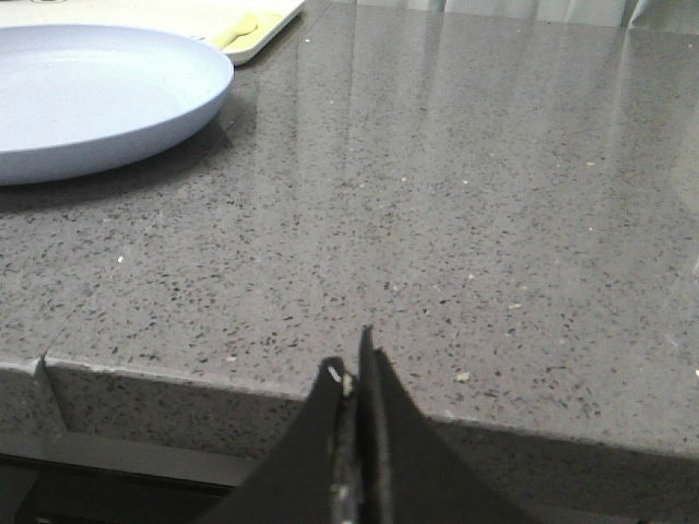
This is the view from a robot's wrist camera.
Q1. How far apart, point to point, are pixel [85, 435] and the wide lavender-blue plate at pixel [89, 99]? Round it.
A1. ~10 in

Q2. Determine whether the wide lavender-blue plate at pixel [89, 99] or pixel [85, 435] is closer to the camera.
A2. pixel [85, 435]

Q3. Looking at this photo, is pixel [137, 292] or pixel [133, 391] farther from where the picture was taken?
A3. pixel [137, 292]

